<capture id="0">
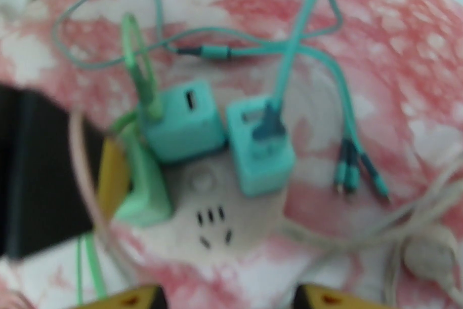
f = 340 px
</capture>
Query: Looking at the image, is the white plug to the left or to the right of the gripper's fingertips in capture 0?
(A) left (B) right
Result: B
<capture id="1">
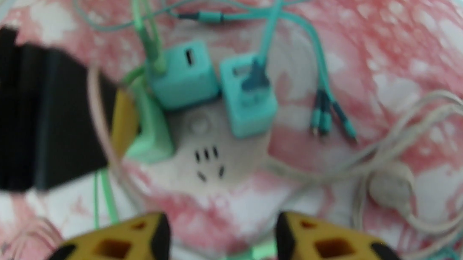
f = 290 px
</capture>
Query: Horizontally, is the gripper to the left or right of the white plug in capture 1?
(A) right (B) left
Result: B
